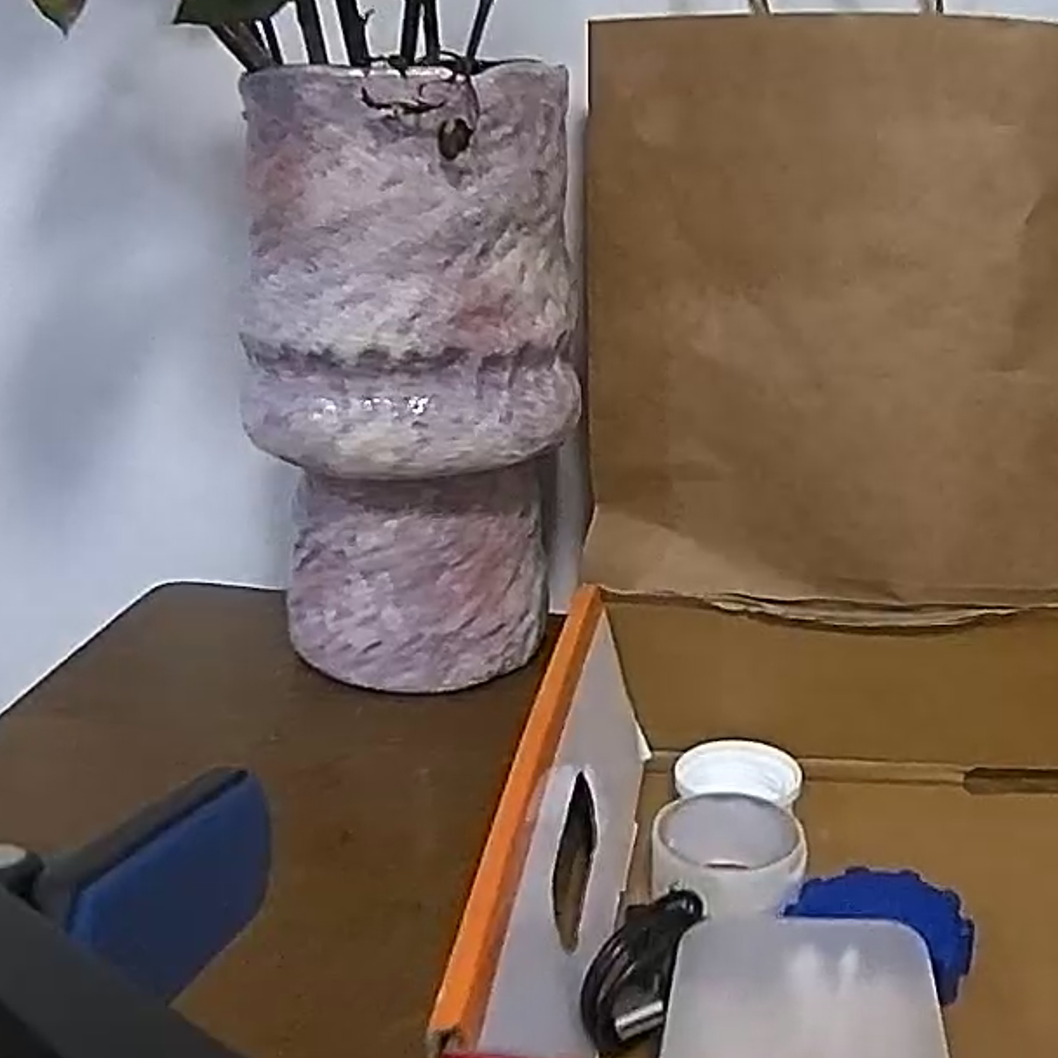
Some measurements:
Sliding the brown paper bag at pixel x=844, y=225 straight sideways out of the frame, which way is the shorter trip, left or right?
Answer:
Right
Which side should I shove the brown paper bag at pixel x=844, y=225 from, right or left, so it slides out of the frame across the closer side edge?
Answer:
Left
